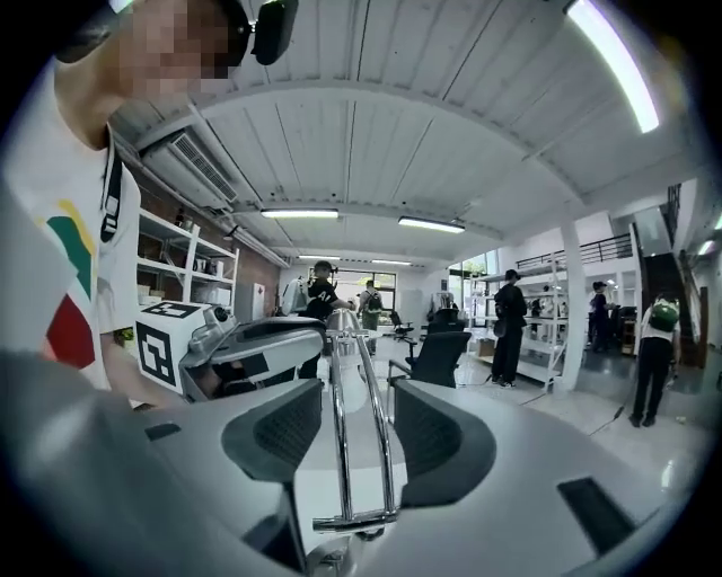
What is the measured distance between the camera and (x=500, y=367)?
2.16 m

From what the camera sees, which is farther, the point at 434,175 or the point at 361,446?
the point at 434,175

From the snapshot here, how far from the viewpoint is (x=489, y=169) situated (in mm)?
1516

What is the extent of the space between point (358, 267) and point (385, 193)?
7.905 ft

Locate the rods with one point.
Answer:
[343, 451]

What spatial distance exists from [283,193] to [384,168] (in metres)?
1.64

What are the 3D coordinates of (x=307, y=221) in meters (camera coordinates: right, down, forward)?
(-1.031, -1.525, 3.248)

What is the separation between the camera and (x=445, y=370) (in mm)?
1286

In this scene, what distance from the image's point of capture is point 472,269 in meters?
4.22

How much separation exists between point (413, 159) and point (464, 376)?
3247 millimetres

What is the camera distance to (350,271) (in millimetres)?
4610

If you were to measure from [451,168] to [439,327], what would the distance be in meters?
1.94

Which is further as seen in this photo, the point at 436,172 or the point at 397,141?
the point at 436,172

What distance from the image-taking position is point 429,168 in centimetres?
175.9

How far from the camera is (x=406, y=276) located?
4654mm

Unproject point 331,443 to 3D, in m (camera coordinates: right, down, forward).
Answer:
(-0.224, 1.231, 1.158)

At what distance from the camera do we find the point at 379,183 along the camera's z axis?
7.106 ft
